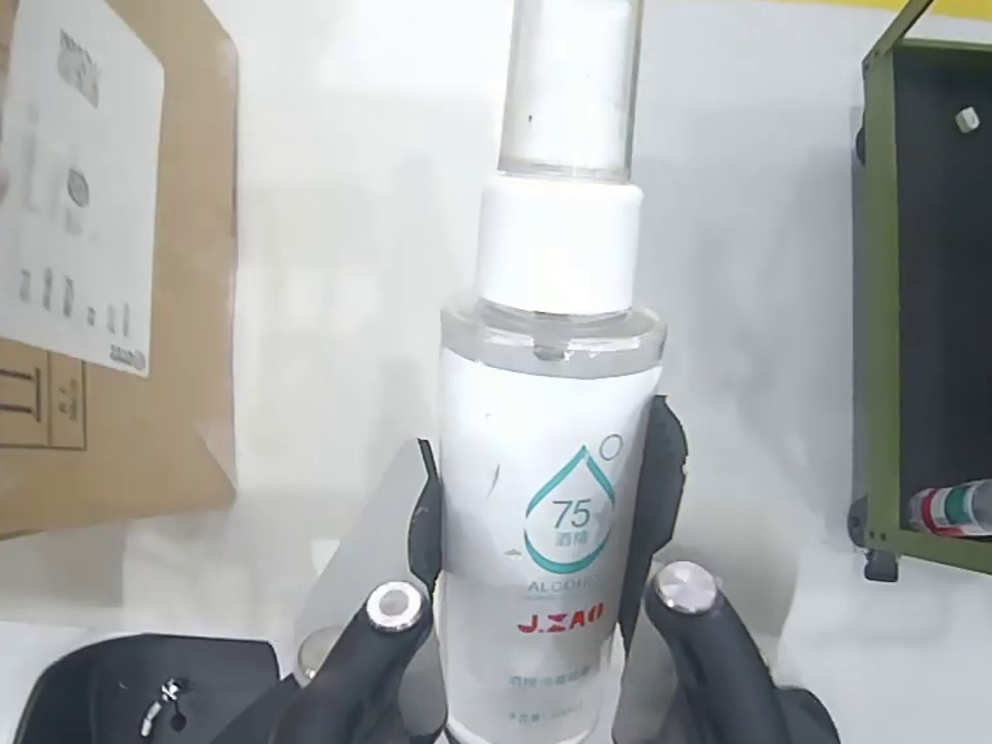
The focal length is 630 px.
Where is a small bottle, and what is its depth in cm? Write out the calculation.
Position in the image: (548, 360)
Endpoints: (442, 355), (660, 365)
Size in the image = sqrt((660 - 442)^2 + (365 - 355)^2) = 218 px
Real size ≈ 3.6 cm
Distance = focal length * real size / size in the image = 630 * 3.6 / 218 = 10.4 cm
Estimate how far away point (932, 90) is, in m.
0.775
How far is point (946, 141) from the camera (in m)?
0.785
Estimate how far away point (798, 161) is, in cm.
87.6
